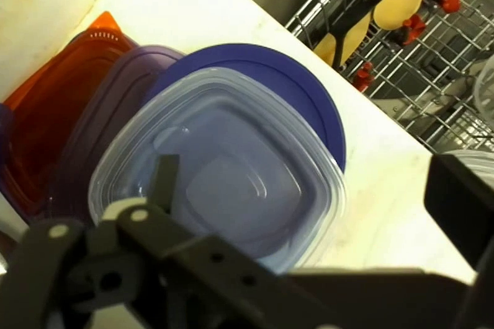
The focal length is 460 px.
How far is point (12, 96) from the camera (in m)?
0.478
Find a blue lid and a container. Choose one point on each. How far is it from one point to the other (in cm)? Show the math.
Blue lid: at (255, 60), depth ≈ 40.2 cm
Container: at (260, 189), depth ≈ 40.7 cm
Offset in the image plane ≈ 11.5 cm
Depth offset = 40.7 − 40.2 = 0.5 cm
Straight-line distance = √(offset in the image plane² + depth offset²) = √(11.5² + 0.5²) = 11.5 cm
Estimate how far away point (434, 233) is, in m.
0.376
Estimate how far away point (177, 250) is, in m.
0.095
